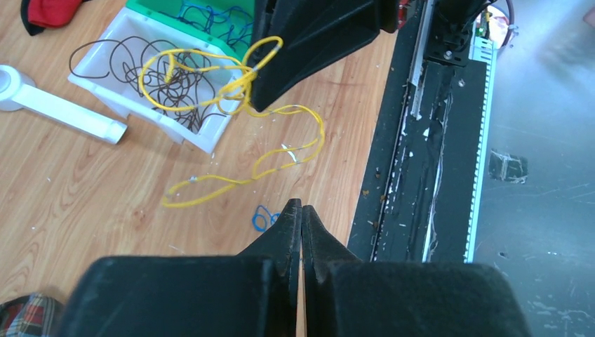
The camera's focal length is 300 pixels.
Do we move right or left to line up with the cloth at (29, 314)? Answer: left
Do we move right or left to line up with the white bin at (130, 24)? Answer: left
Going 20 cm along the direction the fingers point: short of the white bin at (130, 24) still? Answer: yes
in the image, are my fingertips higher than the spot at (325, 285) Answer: yes
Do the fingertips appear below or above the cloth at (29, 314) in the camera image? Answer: above
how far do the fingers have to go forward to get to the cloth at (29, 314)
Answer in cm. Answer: about 0.5 cm
